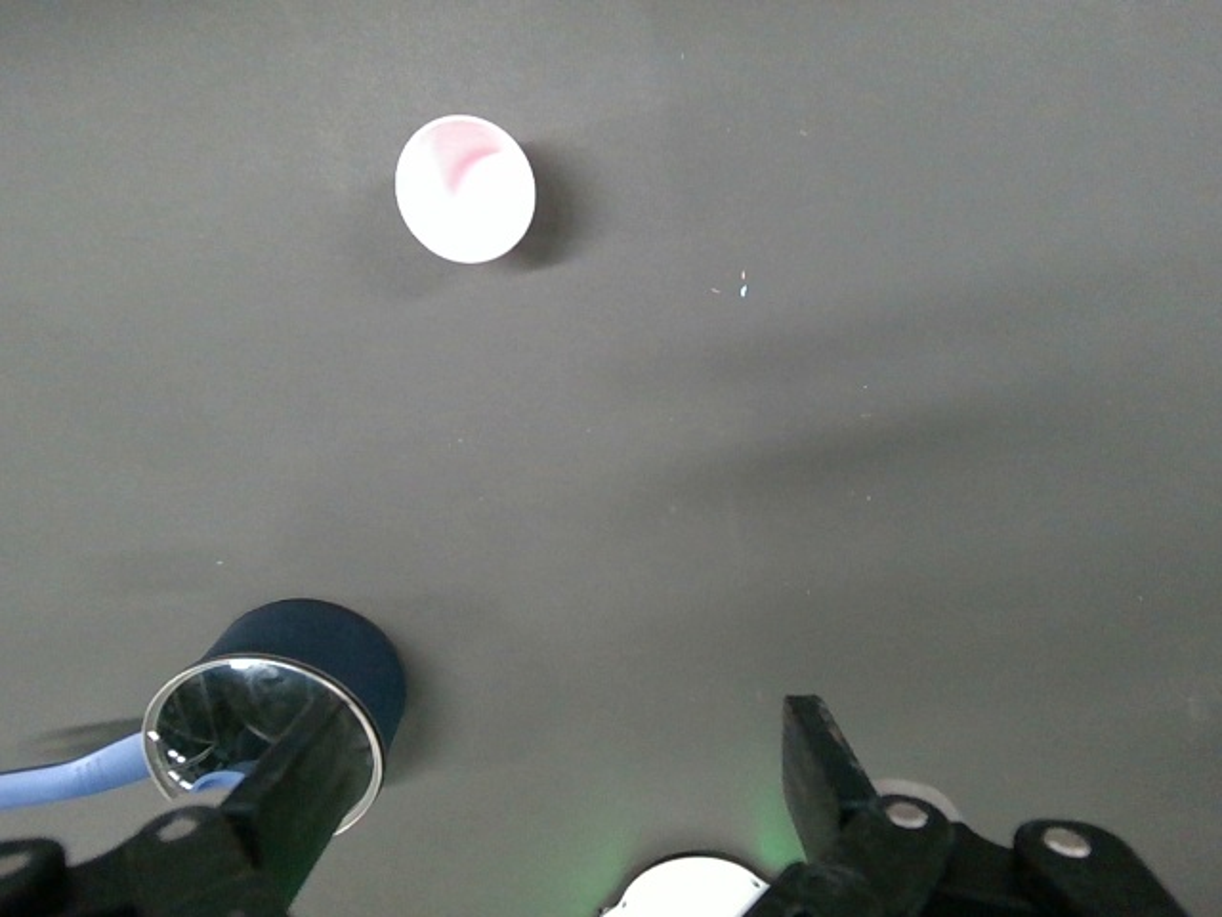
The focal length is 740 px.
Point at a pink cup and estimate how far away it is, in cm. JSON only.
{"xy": [464, 190], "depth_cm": 47.3}
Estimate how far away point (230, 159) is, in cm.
47.1
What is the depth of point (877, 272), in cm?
49.4
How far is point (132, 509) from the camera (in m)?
0.558
